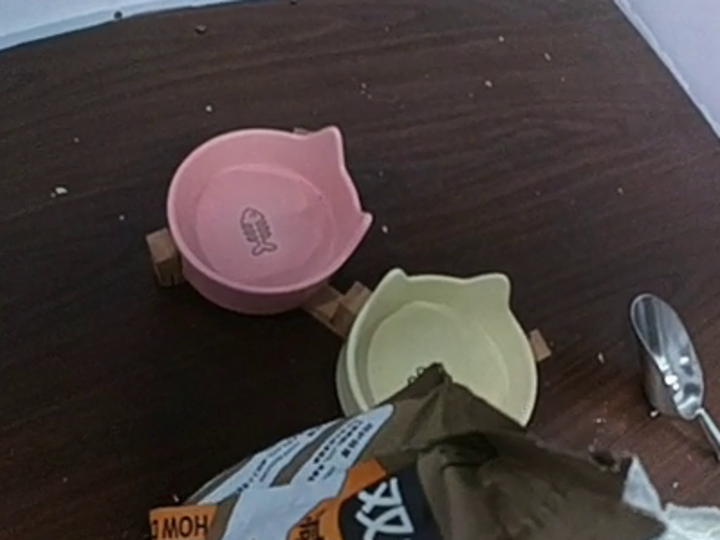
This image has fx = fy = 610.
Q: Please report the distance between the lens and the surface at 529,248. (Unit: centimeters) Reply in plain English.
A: The distance from the camera to the surface at 529,248 is 50.4 centimeters.
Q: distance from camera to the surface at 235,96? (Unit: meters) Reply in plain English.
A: The depth of the surface at 235,96 is 0.502 meters.
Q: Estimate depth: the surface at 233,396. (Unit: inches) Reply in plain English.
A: Relative to the camera, the surface at 233,396 sits at a depth of 15.1 inches.
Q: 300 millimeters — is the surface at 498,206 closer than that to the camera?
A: No
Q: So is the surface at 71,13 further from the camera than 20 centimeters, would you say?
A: Yes
